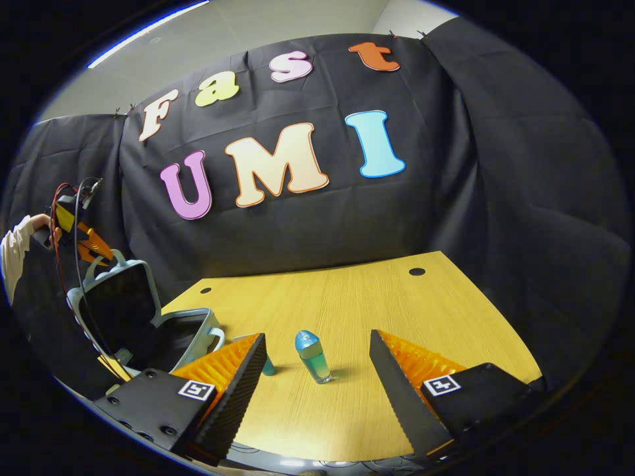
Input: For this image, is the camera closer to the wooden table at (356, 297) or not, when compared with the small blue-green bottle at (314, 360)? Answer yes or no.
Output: No
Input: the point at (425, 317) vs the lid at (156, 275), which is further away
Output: lid at (156, 275)
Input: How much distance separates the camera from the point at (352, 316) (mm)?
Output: 516
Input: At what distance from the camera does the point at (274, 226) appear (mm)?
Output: 836
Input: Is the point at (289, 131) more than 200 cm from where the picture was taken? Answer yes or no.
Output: No
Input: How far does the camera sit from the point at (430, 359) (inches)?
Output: 3.6
